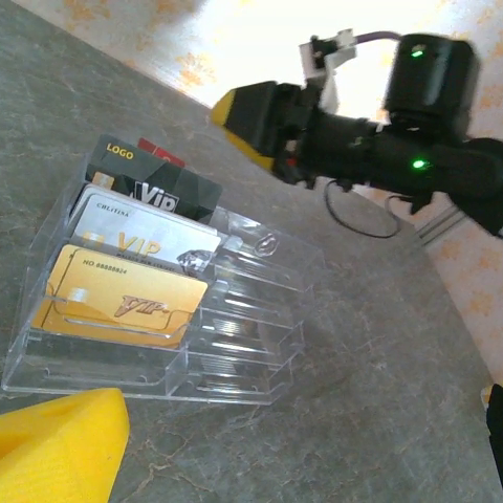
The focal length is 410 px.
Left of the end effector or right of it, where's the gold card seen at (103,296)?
Hmm, left.
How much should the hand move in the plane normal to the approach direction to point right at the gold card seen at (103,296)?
Move 12 cm left and 6 cm down.
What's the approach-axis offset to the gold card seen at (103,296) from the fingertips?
14 cm in the pointing direction.
